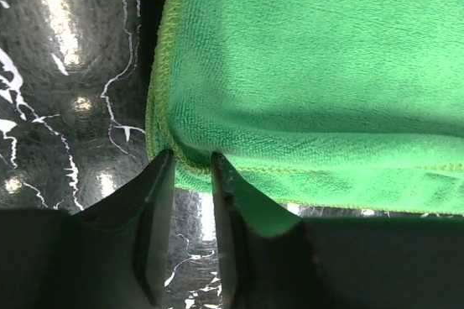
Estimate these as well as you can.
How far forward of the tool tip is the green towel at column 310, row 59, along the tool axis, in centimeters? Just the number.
2.4
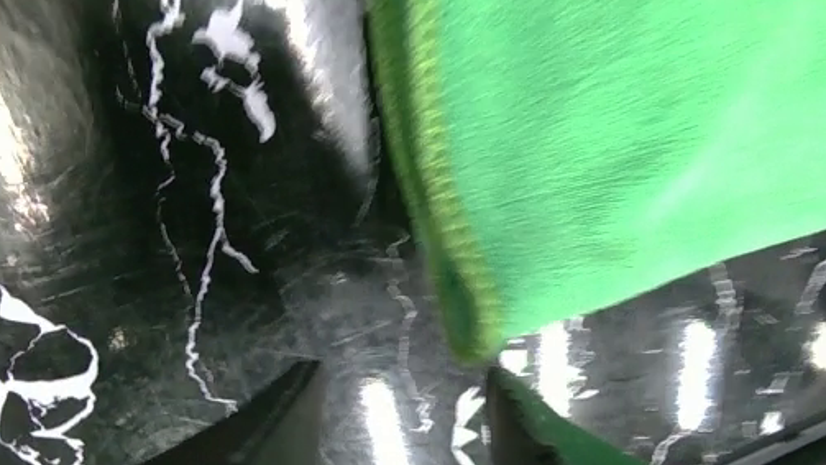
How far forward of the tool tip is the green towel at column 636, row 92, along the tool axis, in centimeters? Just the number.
4.2
